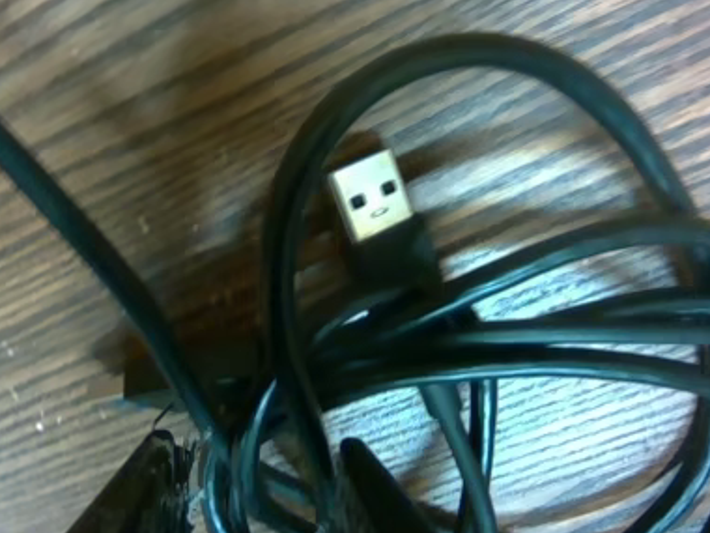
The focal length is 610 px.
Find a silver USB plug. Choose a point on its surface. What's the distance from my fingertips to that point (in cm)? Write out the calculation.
Where the fingertips would meet: pixel (268, 466), depth ≈ 9.5 cm
Silver USB plug: pixel (369, 189), depth ≈ 10.2 cm
Ahead = object depth - fingertip depth = 10.2 - 9.5 = 0.7 cm
Right of the fingertips ≈ 1.7 cm
Down from the fingertips ≈ -4.4 cm
Total distance = √(ahead² + right² + down²) = √(0.7² + 1.7² + (-4.4)²) = 4.8 cm
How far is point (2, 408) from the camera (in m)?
0.132
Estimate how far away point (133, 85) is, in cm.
10.3
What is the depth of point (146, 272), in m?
0.117
